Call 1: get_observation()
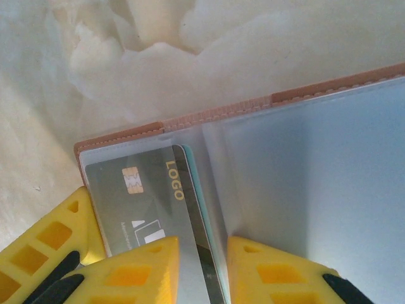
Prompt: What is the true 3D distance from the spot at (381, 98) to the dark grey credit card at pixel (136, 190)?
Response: 3 inches

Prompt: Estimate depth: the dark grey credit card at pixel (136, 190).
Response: 4 inches

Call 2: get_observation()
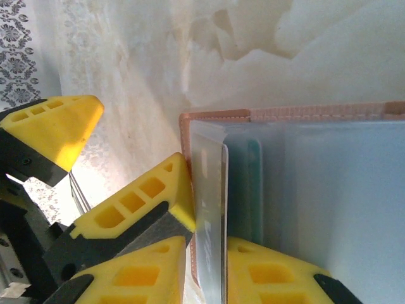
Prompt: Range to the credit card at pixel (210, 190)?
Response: 4 inches

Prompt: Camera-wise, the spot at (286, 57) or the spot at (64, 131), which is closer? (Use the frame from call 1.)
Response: the spot at (286, 57)

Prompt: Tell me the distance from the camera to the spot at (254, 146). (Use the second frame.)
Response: 3 inches

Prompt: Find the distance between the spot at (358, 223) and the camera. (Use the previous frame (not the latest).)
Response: 3 inches

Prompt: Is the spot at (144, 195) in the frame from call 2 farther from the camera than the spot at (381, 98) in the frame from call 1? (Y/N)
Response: Y

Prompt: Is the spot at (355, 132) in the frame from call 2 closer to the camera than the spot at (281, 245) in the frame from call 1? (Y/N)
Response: Y

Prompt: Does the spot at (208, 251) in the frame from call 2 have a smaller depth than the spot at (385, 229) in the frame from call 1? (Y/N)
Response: N

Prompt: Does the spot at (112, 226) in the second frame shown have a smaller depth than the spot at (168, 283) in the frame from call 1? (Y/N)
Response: N

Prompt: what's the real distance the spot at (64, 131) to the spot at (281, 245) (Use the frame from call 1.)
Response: 5 inches

